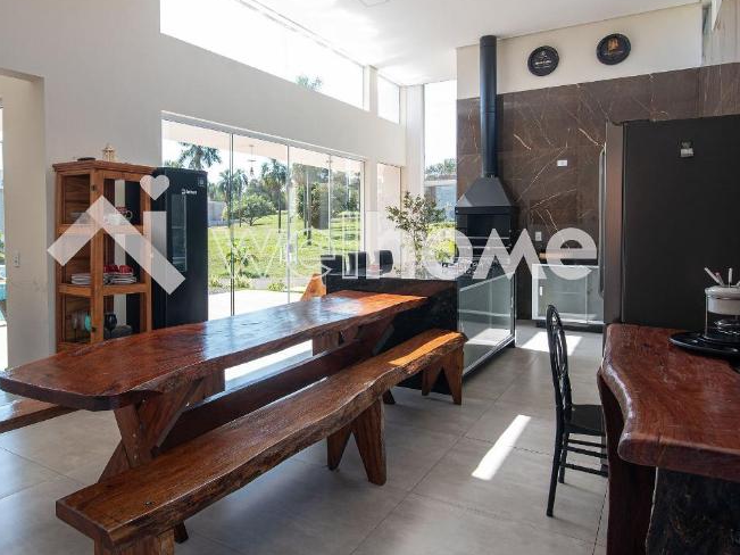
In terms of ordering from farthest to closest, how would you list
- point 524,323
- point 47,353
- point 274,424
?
point 524,323 → point 47,353 → point 274,424

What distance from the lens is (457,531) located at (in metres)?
2.33

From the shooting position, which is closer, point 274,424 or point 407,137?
point 274,424

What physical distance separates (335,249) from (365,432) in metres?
5.68

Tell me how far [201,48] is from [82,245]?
2351 millimetres

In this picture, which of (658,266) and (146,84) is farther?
(146,84)

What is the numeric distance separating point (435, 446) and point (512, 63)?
5.88 m

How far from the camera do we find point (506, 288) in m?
5.64

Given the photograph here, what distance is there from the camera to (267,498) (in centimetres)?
255

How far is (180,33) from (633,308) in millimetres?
4666

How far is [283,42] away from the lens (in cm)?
663

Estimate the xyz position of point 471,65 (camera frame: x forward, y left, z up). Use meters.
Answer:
(7.58, -1.39, 2.96)

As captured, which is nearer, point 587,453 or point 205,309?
point 587,453

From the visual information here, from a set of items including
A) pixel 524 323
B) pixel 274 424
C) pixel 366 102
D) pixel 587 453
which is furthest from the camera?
pixel 366 102

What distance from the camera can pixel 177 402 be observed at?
2.06 m

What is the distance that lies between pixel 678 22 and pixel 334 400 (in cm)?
657

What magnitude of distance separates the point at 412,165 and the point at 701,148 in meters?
7.45

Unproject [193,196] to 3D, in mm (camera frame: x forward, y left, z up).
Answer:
(4600, 1535, 707)

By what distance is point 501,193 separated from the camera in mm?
7211

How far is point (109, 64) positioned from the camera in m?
4.23

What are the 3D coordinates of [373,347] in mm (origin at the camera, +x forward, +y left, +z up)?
(3496, -8, -429)

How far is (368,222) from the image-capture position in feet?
29.6

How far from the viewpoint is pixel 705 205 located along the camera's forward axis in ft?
7.80
